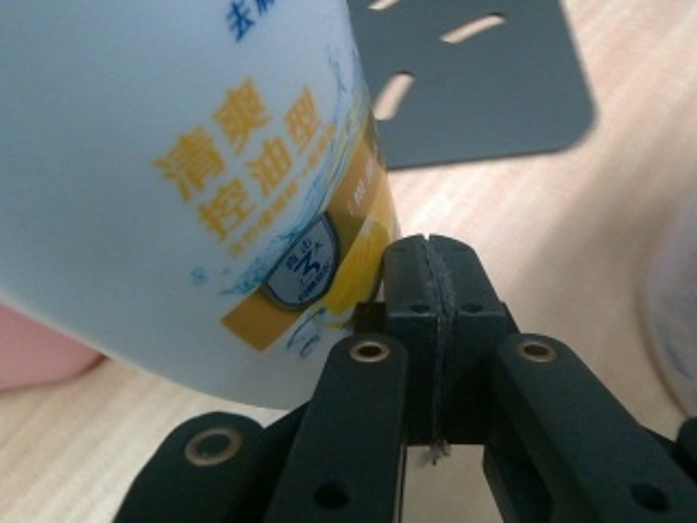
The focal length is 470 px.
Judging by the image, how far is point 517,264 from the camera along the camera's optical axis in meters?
0.129

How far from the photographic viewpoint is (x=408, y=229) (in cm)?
14.4

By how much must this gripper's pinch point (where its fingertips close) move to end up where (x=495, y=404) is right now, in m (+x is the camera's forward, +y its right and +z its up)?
(-0.036, 0.007, -0.016)

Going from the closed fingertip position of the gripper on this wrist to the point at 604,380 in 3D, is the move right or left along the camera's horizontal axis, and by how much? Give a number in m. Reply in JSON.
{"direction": "right", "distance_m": 0.044}

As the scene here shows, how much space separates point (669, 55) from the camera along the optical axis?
154mm

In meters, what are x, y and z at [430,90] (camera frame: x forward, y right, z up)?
(0.170, 0.030, 0.062)

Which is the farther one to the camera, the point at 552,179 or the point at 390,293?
the point at 552,179

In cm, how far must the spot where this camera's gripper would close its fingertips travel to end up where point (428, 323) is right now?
3.5

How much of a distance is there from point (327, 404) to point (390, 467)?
0.044 ft

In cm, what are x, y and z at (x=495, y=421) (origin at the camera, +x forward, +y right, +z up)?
(7.7, 2.5, -2.7)

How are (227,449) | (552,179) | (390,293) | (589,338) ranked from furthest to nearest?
(552,179) > (589,338) > (390,293) > (227,449)

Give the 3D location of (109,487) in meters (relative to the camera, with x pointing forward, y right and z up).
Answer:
(0.127, -0.062, -0.059)

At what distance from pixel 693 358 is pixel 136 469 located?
137mm

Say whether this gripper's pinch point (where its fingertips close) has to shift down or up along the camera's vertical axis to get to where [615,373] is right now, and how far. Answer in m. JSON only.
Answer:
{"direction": "down", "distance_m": 0.020}

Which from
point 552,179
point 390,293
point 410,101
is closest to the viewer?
point 390,293

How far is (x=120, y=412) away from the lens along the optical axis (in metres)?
0.137

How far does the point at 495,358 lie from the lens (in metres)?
0.073

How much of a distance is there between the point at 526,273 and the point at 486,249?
13 mm

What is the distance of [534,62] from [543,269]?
3.27 inches

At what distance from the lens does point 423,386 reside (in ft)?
0.264

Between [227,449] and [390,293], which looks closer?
[227,449]

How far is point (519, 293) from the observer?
0.125 meters

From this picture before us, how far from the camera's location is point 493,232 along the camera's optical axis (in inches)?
5.36

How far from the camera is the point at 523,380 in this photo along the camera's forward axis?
65 millimetres

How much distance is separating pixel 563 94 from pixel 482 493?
0.126m

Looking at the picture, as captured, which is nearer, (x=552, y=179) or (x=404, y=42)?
(x=552, y=179)

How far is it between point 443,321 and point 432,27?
0.152 metres
